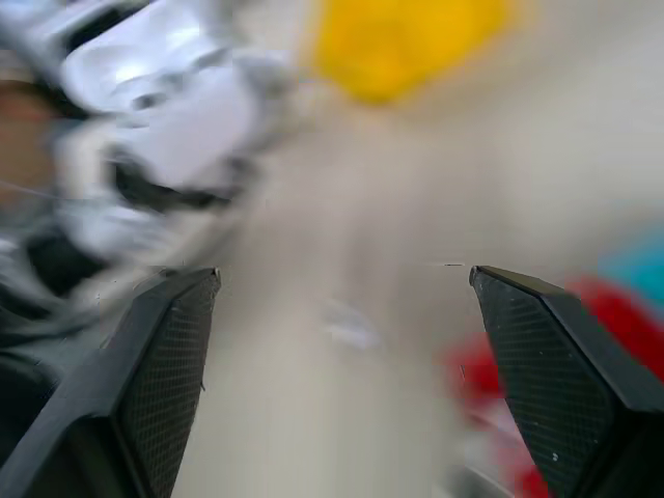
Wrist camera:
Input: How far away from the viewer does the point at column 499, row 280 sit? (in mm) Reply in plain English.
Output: The range from the camera to the point at column 499, row 280 is 90 mm.
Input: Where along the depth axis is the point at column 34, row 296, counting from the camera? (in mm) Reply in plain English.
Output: The camera is separated from the point at column 34, row 296 by 291 mm.
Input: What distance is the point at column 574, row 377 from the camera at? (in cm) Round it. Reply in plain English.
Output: In this image, the depth of the point at column 574, row 377 is roughly 6 cm.
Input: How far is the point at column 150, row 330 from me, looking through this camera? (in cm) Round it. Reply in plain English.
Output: Along the camera's viewing axis, the point at column 150, row 330 is 7 cm out.
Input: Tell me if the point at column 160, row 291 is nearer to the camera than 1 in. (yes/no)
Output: No.
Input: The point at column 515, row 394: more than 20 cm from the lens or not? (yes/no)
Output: No.
